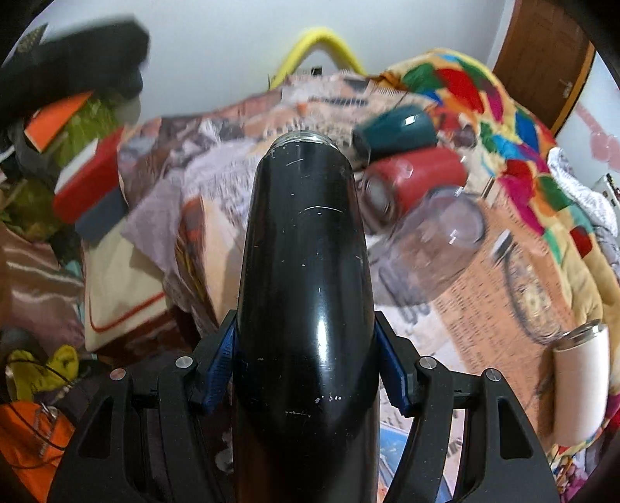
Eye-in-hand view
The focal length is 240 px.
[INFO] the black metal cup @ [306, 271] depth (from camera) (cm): 8.2
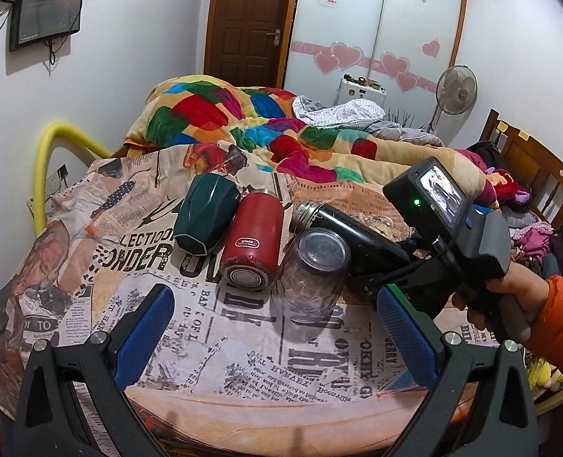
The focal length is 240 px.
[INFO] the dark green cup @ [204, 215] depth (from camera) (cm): 26.4
